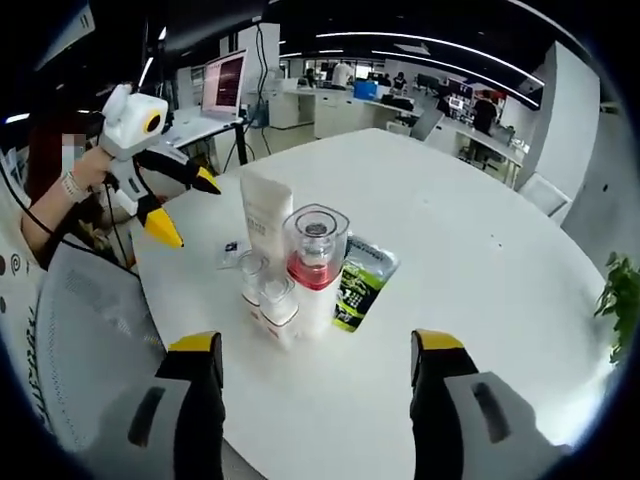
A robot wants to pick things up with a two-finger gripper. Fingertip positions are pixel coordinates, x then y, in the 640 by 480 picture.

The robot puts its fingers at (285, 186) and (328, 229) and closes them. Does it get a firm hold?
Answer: No

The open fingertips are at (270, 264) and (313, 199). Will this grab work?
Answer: Yes

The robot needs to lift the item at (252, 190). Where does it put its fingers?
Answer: [[298, 206], [357, 263]]

